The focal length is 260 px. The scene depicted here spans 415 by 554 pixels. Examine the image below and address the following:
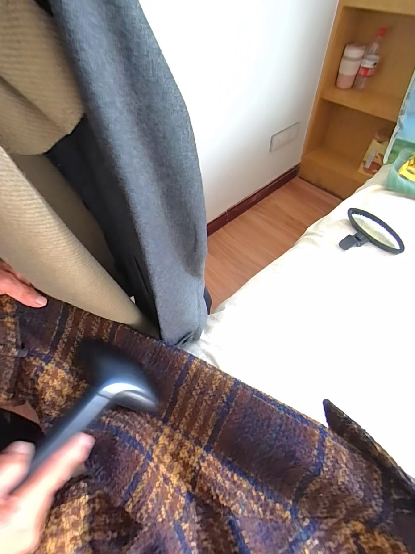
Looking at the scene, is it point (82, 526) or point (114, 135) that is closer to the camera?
point (114, 135)

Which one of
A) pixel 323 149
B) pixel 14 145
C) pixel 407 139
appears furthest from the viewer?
pixel 323 149

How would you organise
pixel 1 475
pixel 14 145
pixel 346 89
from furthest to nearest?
pixel 346 89 → pixel 1 475 → pixel 14 145

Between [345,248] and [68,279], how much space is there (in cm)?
53.7

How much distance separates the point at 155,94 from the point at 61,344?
0.37m

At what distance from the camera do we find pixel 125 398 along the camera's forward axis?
1.247 ft

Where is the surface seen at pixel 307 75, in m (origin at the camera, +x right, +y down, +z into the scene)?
(0.411, -0.829, 1.084)

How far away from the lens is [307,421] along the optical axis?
36.2 cm

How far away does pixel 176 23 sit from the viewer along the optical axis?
1.512 feet

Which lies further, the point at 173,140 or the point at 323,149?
the point at 323,149

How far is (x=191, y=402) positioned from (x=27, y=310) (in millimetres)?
279

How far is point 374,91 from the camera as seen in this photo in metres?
1.09

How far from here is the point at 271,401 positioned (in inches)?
14.77

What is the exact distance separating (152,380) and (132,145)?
0.33m

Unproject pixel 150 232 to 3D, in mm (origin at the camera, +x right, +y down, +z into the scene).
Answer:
(-56, -44, 261)

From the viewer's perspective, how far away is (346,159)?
4.246ft

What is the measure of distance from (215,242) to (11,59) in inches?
43.39

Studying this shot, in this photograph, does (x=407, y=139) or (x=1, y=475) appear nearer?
(x=1, y=475)

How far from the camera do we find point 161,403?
0.41 m

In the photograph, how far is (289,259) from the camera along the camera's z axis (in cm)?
60.6

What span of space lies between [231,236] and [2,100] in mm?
1141

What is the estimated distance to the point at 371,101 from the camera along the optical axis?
109.9 centimetres

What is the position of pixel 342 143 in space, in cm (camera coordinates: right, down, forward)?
(65.5, -64.6, 127.1)
